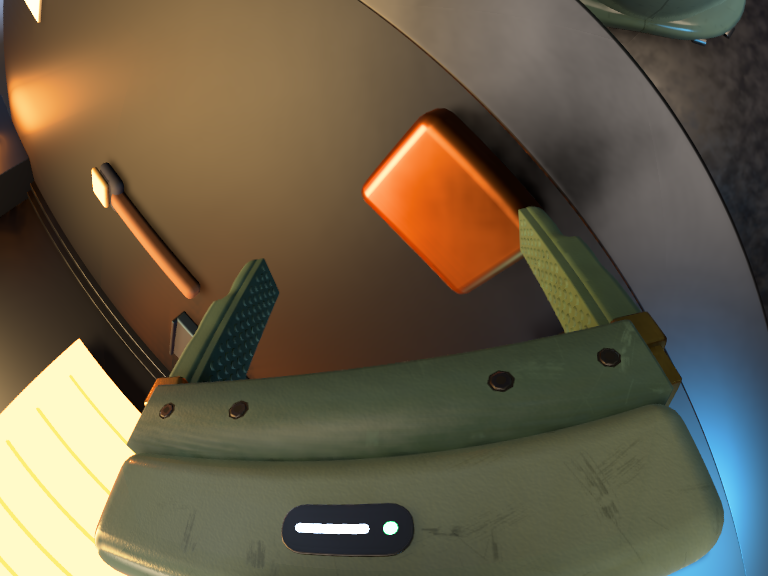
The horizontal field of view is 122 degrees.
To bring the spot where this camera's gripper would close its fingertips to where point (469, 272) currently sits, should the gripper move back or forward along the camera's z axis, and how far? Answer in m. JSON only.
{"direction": "forward", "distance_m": 0.025}

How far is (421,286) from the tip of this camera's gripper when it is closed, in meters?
0.09

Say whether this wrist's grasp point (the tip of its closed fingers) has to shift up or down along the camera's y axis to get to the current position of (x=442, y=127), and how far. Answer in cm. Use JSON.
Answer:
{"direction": "up", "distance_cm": 5.4}

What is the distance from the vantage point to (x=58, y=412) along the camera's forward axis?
595 millimetres

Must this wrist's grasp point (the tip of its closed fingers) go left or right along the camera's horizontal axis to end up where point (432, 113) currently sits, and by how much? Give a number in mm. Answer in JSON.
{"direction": "right", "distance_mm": 18}

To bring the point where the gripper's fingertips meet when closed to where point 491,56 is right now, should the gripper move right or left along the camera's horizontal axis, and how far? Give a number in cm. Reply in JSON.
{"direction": "right", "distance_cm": 3.8}

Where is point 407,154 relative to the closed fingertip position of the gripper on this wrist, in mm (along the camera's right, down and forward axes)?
(8, -45, 4)

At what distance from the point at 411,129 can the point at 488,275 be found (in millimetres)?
80

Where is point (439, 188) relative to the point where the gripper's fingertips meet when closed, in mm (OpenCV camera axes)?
(22, -30, 7)

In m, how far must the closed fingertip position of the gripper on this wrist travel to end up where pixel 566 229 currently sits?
0.09

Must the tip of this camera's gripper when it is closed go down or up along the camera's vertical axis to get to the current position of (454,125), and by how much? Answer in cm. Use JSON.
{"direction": "up", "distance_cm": 5.7}

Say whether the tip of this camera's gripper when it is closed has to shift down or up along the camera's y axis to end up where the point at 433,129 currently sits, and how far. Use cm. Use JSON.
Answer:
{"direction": "up", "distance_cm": 5.3}

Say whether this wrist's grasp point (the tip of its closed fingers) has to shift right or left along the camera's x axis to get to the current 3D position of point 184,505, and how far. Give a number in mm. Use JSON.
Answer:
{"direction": "left", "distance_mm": 37}

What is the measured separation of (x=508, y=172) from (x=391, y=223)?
0.212ft

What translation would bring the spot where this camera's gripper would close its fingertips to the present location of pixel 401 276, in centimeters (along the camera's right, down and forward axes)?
(0.9, 0.7, 9.0)

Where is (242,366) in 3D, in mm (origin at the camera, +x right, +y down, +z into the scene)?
(-51, 28, 121)

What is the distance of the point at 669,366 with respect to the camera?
0.202ft

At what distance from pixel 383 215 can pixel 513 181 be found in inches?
2.67

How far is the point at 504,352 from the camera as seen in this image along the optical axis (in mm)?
63

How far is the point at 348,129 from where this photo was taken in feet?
0.64
